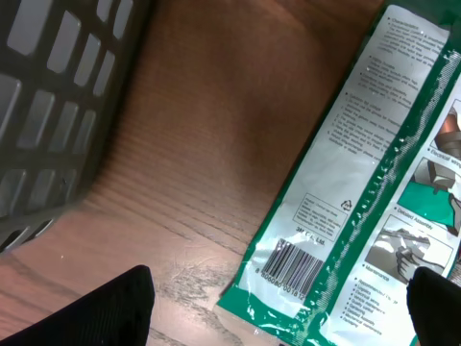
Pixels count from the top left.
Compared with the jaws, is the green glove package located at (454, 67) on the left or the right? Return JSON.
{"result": "right"}
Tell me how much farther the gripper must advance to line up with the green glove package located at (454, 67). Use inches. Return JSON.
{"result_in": 6.4}
